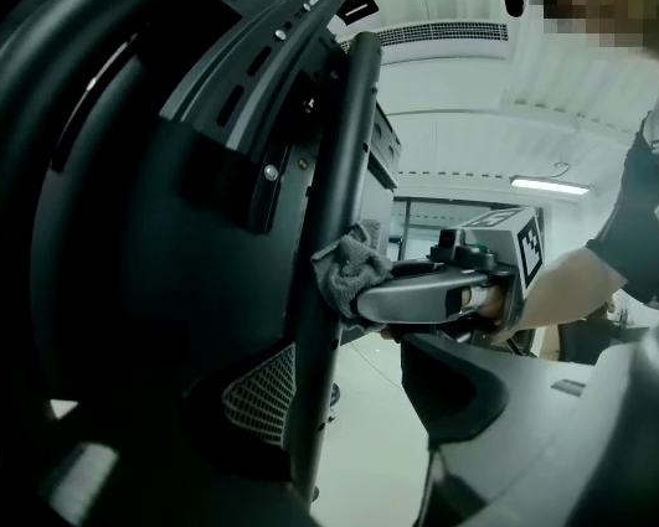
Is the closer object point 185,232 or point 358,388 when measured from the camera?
point 185,232

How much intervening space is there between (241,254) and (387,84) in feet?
5.792

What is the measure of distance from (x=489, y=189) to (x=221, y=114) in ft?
12.480

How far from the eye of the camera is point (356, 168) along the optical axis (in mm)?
155

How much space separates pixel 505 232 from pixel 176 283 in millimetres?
273

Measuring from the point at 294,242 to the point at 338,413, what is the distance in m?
1.631

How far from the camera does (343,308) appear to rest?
11.7 centimetres

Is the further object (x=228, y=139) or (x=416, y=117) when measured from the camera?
(x=416, y=117)

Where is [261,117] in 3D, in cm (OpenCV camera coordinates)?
(-5.7, -11.3, 12.0)

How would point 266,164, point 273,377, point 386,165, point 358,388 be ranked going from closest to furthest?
point 273,377 < point 266,164 < point 386,165 < point 358,388

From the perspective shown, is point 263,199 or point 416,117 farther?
point 416,117

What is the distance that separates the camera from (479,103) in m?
0.926

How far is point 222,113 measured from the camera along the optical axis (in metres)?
0.099

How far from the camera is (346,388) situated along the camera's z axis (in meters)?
1.655

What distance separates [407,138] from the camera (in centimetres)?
205.0

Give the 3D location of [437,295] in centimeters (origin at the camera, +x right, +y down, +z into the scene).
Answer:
(6.7, 2.1, 10.6)

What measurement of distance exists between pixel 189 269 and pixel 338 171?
0.526 feet

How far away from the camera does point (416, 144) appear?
2.131 m

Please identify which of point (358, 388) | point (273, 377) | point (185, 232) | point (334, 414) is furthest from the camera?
point (358, 388)

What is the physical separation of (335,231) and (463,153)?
302.9 centimetres

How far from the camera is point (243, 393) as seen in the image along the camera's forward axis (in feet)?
0.182

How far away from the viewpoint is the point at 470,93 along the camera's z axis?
876mm

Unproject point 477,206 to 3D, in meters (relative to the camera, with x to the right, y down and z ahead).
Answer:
(2.787, -1.050, 2.819)
